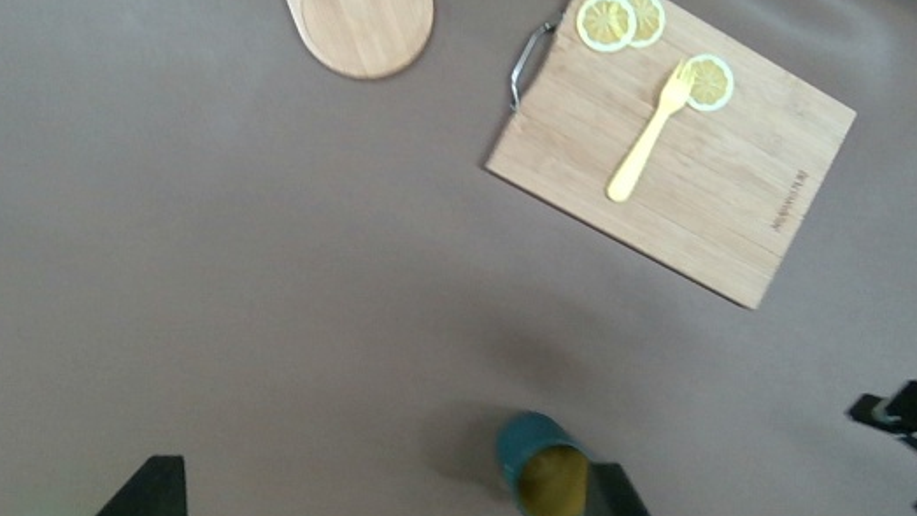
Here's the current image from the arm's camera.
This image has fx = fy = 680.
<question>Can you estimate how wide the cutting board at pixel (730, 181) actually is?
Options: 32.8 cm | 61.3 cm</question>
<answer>32.8 cm</answer>
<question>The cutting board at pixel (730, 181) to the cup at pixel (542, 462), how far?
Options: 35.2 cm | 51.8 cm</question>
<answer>35.2 cm</answer>
